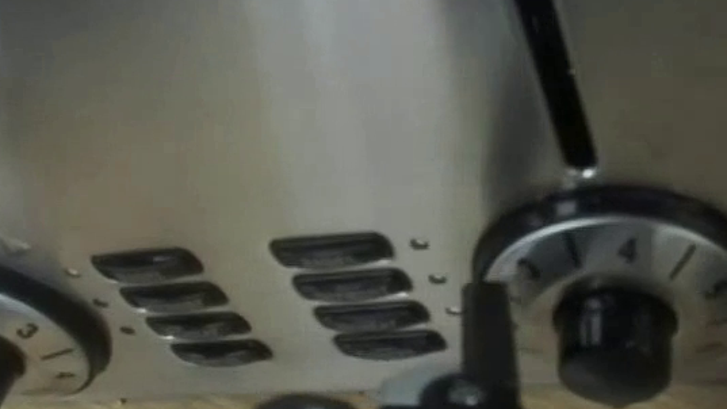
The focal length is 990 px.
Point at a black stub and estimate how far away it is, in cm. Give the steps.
Location: (618, 355)
Edges: (616, 285), (616, 406)
Size in the image = 406 - 285 = 121 px
Real size ≈ 2.1 cm
Distance from the camera = focal length * real size / size in the image = 990 * 2.1 / 121 = 17.2 cm
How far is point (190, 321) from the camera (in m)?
0.20
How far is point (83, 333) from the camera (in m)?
0.20
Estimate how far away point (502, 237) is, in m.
0.16
